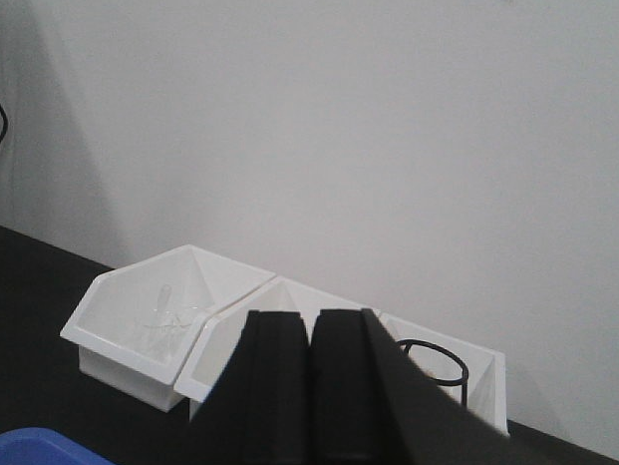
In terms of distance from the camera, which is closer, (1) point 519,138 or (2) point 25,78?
(1) point 519,138

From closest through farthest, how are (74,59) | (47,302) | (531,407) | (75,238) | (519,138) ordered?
1. (519,138)
2. (531,407)
3. (47,302)
4. (74,59)
5. (75,238)

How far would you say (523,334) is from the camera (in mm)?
657

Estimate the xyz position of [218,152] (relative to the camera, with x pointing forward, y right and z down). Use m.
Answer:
(0.778, -0.145, -0.128)

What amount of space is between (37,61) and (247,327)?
0.971 m

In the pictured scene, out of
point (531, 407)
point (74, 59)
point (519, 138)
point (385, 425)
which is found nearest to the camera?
point (385, 425)

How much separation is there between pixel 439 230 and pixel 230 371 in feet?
2.003

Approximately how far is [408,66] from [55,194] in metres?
0.686

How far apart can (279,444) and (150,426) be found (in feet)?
1.703

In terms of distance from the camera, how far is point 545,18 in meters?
0.583

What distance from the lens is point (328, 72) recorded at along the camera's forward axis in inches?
27.19

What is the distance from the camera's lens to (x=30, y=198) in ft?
3.124

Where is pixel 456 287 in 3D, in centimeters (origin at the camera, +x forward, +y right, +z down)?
(67.9, 20.1, 7.6)

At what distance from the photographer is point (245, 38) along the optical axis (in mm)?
727

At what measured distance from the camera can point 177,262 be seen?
28.46 inches

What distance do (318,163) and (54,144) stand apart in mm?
522

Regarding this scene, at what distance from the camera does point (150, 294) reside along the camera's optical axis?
67.4cm

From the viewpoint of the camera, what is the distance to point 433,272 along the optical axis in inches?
27.04

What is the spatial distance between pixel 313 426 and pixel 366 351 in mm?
24

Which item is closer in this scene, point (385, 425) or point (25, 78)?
point (385, 425)

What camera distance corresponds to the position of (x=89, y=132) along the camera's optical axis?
0.870 m

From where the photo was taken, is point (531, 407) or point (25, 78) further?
point (25, 78)

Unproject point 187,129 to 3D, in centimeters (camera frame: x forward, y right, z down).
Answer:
(79.3, -19.8, -16.8)
